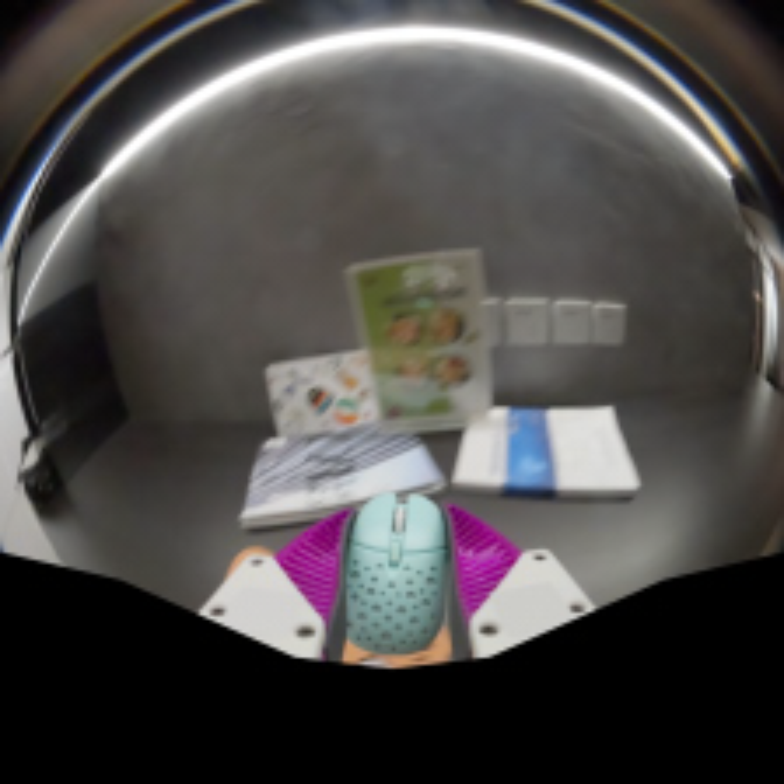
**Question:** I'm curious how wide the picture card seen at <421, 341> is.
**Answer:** ~19.6 cm

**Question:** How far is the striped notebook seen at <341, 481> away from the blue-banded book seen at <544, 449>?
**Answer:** ~33.0 cm

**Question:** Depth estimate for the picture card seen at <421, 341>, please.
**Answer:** ~50.8 cm

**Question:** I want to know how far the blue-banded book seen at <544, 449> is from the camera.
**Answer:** ~45.0 cm

